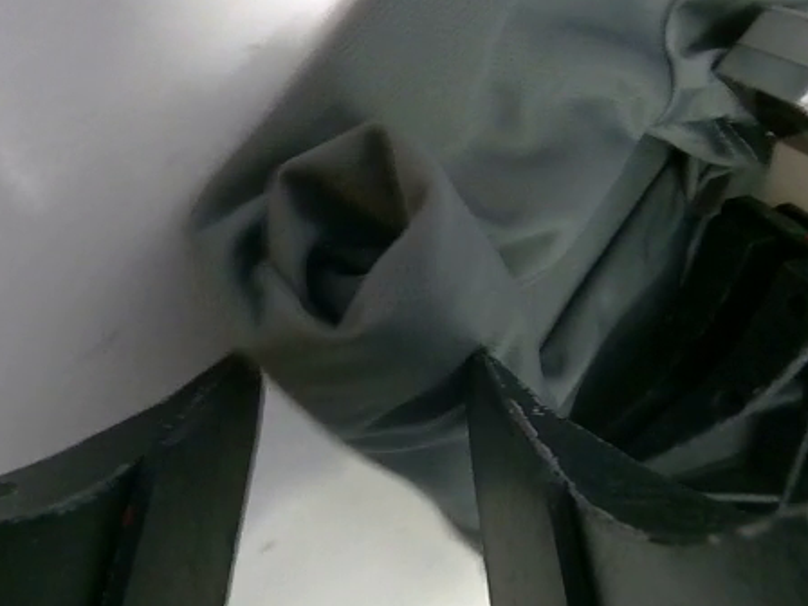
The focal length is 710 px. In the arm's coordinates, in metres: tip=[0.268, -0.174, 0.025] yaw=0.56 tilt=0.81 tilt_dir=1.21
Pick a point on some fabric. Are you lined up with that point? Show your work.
Fabric: pixel (527, 58)
Spot straight below the gripper: (362, 368)
Gap right in the picture ~ 0.054 m
Gap up in the picture ~ 0.058 m
Picture right, in the arm's axes = (cos(yaw), sin(yaw)) = (cos(0.56), sin(0.56)) = (0.847, 0.531)
Picture up, in the arm's axes = (-sin(yaw), cos(yaw)) = (-0.531, 0.847)
Move = gap right * picture right + gap up * picture up = 0.054 * (0.847, 0.531) + 0.058 * (-0.531, 0.847) = (0.015, 0.078) m
New position = tip + move = (0.268, -0.174) + (0.015, 0.078) = (0.283, -0.096) m
Length of the move = sqrt(0.015**2 + 0.078**2) = 0.079 m
Lined up (within 0.02 m)? 0.079 >= 0.02, so no
